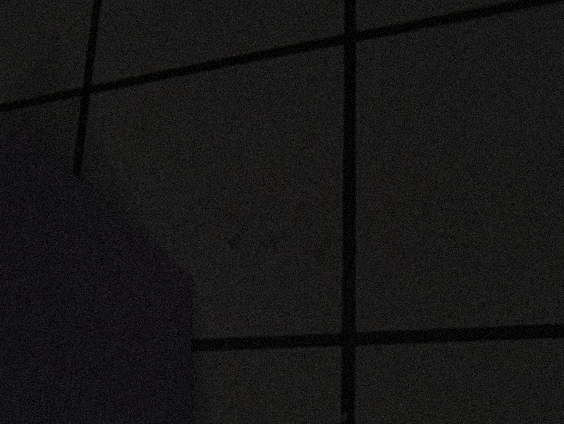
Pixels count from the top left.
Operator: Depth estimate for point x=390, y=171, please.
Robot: 22.8 cm
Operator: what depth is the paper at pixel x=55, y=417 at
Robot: 22.8 cm
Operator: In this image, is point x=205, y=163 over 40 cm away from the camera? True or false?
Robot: False
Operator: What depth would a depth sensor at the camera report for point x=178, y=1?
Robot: 28.2 cm
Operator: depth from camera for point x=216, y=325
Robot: 22.6 cm
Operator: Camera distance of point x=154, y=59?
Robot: 27.5 cm
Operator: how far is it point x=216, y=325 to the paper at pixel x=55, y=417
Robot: 6.2 cm
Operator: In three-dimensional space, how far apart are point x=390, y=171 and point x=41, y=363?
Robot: 12.9 cm
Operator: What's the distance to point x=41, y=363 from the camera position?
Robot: 23.9 cm
